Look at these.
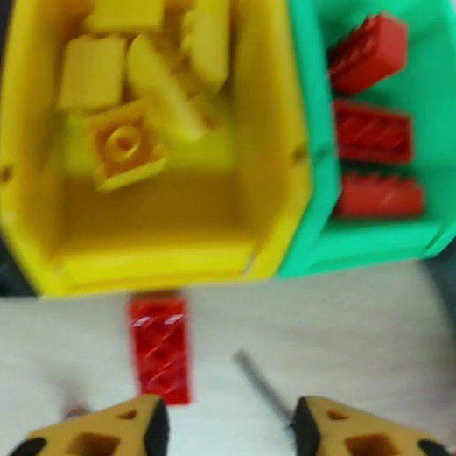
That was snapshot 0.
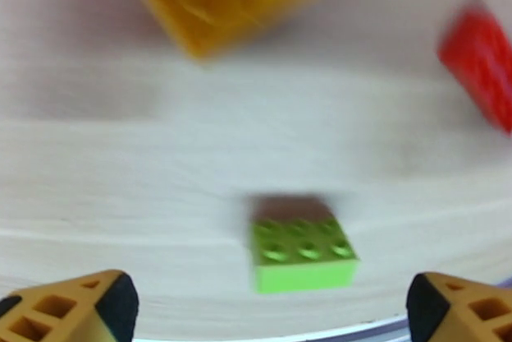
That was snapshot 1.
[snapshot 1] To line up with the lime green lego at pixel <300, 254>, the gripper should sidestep right.
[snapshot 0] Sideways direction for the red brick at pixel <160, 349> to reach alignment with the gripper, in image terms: right.
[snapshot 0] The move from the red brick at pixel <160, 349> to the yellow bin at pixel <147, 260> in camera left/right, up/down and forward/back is 0.000 meters to the left, 0.050 meters up and 0.023 meters back.
